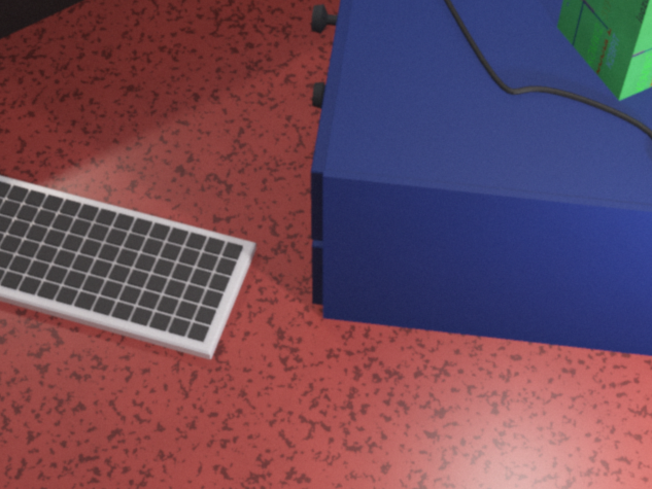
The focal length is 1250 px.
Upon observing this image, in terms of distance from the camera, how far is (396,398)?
1150 millimetres

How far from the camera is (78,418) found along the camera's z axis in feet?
3.736

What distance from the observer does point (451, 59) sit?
3.526 ft

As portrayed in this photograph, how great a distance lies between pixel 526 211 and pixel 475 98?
0.112 metres

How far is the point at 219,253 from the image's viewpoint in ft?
4.000

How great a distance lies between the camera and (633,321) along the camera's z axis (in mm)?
1127

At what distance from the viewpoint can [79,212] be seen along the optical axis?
124.3 centimetres

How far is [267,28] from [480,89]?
413mm

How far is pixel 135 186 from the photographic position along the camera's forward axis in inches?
50.44

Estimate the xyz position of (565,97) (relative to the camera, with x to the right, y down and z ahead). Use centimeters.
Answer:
(20.2, -12.4, 104.9)

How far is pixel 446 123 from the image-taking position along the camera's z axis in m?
1.036

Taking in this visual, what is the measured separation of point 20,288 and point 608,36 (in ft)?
1.935

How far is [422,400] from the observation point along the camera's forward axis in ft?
3.769

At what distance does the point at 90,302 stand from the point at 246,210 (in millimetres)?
186

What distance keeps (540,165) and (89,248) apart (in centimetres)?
45.9

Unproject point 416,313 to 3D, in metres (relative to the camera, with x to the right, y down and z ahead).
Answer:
(0.085, 0.064, 1.166)

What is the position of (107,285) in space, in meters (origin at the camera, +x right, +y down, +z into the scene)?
(-0.208, 0.039, 1.196)
